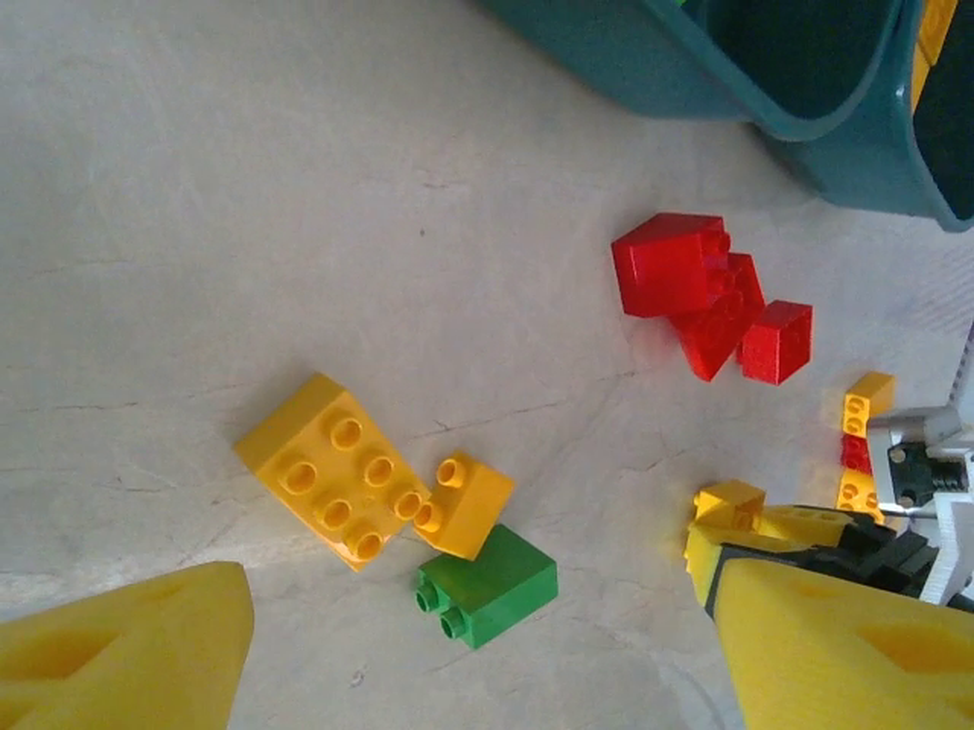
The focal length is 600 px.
Suppose the large yellow brick at 332,469 is rotated so it points at the green brick at 487,587. Does it then point left or right in the camera's view?
1: right
2: left
-> 1
Laying a cloth over one half of the frame, right or left, which half leaves the large yellow brick at 332,469 uncovered?
1: left
2: right
-> 2
